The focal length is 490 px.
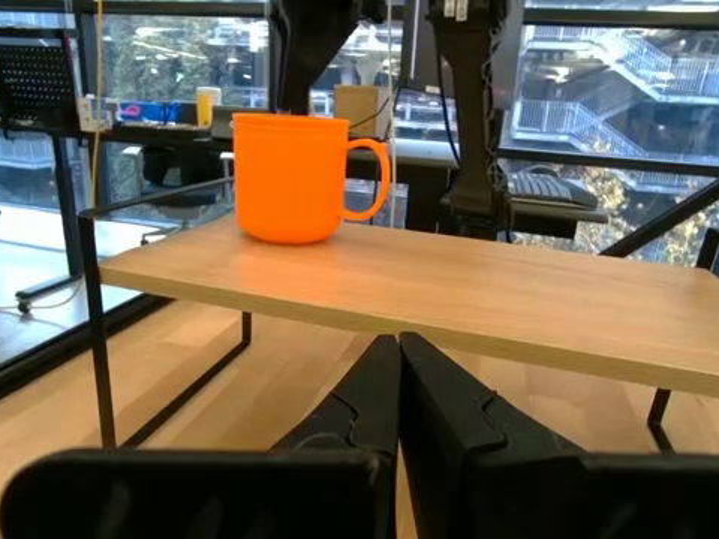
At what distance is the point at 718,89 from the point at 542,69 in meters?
0.917

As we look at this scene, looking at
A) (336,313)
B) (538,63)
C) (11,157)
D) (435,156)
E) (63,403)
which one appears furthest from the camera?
(11,157)

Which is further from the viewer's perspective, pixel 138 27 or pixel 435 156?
pixel 138 27

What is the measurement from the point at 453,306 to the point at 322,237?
5.76 inches

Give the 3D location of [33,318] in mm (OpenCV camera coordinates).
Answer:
(-1554, 232, 2270)

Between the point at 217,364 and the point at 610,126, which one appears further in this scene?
the point at 610,126

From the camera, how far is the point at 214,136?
6.460 feet

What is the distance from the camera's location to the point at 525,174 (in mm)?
1424

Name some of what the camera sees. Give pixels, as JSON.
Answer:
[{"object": "loop handle", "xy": [367, 178]}]

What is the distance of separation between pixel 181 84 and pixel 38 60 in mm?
950

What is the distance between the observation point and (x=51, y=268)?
9.252ft

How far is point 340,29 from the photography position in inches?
15.32

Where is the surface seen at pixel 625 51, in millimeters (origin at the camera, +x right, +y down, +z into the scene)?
(1434, -1175, 2624)

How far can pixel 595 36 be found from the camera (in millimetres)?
2624

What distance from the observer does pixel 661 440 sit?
0.412 meters

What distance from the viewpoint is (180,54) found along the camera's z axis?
2.837m

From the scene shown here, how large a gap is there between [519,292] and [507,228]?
0.462 meters

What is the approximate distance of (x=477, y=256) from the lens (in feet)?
1.221
